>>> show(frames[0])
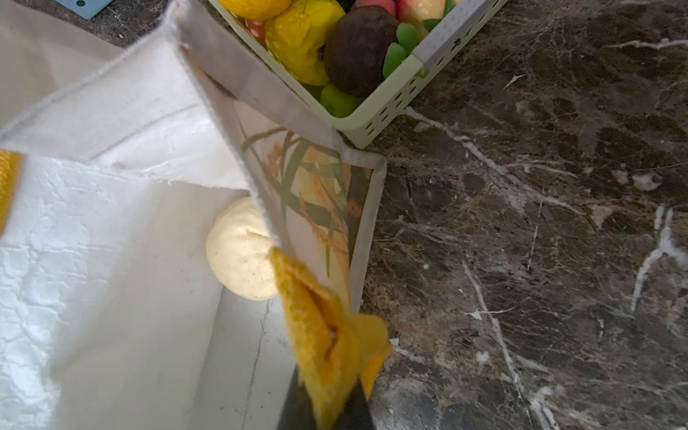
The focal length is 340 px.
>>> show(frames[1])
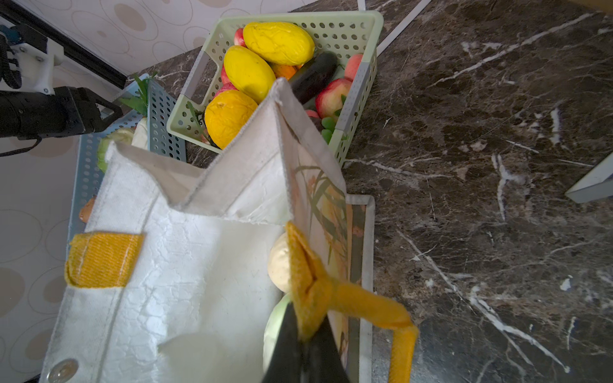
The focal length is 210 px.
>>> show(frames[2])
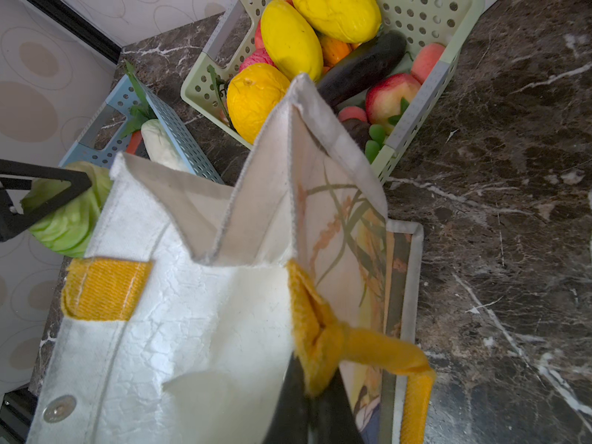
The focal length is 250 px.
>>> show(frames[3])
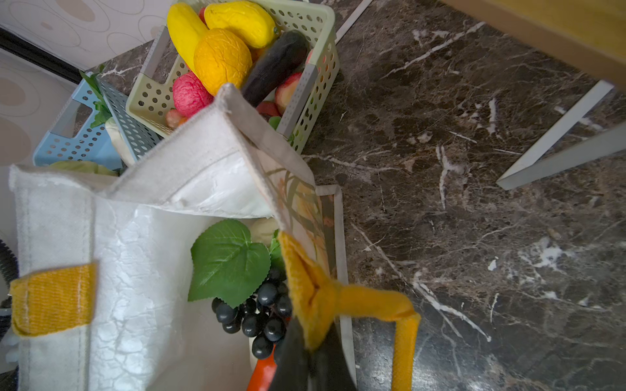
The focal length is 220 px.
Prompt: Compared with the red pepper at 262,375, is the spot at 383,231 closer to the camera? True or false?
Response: False.

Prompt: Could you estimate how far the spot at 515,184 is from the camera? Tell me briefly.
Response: Looks like 20.8 cm.

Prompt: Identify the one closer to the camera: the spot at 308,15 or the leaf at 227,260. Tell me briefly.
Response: Closer: the leaf at 227,260

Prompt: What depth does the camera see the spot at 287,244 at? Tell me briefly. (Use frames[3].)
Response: 8.3 cm.

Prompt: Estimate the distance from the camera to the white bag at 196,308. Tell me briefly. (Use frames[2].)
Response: 21.5 cm or so.

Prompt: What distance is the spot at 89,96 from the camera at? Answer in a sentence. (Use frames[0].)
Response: The depth is 8.7 cm.

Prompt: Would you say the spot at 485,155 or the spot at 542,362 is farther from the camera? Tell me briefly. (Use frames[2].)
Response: Farther: the spot at 485,155

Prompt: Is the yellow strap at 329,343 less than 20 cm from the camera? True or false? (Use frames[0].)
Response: True.

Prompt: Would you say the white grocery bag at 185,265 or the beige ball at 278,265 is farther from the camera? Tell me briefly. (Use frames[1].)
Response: Looks like the beige ball.

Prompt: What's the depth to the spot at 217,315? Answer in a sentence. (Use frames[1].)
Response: It's roughly 23.8 cm from the lens.

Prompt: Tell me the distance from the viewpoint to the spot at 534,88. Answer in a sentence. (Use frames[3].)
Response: The camera is 23.5 cm from the spot at 534,88.

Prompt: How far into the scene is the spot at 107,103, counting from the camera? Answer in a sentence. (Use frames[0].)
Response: It's roughly 9.1 cm from the lens.

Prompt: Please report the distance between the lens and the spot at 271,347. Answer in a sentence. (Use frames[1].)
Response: It's about 23.7 cm away.

